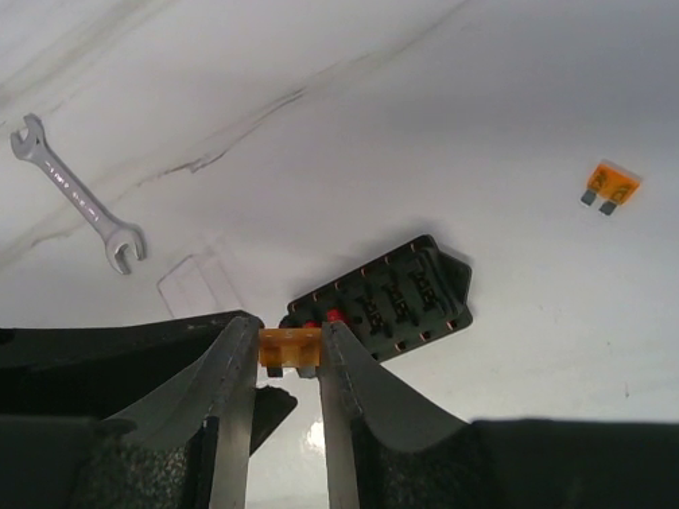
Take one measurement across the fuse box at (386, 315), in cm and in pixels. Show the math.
Actual size ~ 5.1 cm
Edge pixels: (361, 267), (405, 353)
Size in the image = sqrt((405 - 361)**2 + (353 - 267)**2) = 97 px
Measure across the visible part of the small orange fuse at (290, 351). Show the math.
Actual size ~ 1.2 cm
Edge pixels: (289, 328), (291, 367)
Size in the image = sqrt((291 - 289)**2 + (367 - 328)**2) = 39 px
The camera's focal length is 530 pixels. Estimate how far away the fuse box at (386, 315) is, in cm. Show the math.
Depth = focal length * actual size / size in the image = 530 * 5.1 / 97 = 27.9 cm
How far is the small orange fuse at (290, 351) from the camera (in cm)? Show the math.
Depth = focal length * actual size / size in the image = 530 * 1.2 / 39 = 16.3 cm
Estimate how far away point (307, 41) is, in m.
0.31
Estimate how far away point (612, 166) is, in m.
0.24
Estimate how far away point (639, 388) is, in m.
0.24
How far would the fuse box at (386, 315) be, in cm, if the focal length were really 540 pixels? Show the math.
Depth = focal length * actual size / size in the image = 540 * 5.1 / 97 = 28.4 cm
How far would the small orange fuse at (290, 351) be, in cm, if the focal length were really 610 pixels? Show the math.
Depth = focal length * actual size / size in the image = 610 * 1.2 / 39 = 18.8 cm
